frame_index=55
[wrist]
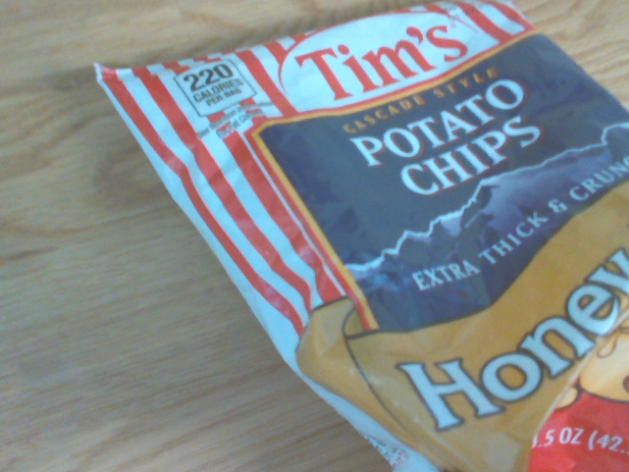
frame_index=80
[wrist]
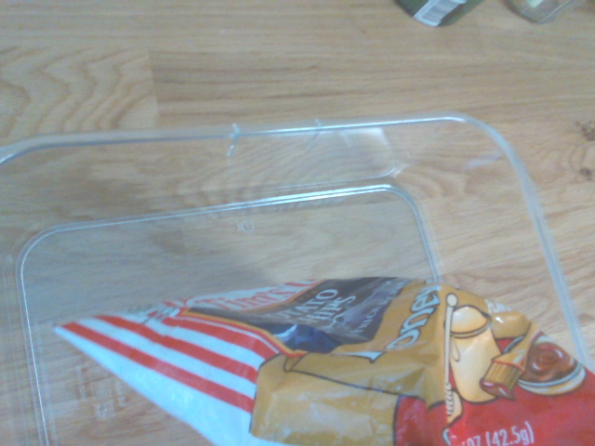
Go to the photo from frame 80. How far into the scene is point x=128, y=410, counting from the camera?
Roughly 27.0 cm
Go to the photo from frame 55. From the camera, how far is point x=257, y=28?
Roughly 19.8 cm
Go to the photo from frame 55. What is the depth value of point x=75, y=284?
Roughly 17.8 cm
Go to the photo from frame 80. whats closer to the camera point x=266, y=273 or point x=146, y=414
Point x=146, y=414
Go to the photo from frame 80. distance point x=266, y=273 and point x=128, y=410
Roughly 9.9 cm
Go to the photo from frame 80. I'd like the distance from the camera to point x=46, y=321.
Roughly 26.9 cm
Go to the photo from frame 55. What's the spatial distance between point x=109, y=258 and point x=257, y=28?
Roughly 8.5 cm
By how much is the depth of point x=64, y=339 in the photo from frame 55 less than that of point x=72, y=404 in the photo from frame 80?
8.7 cm
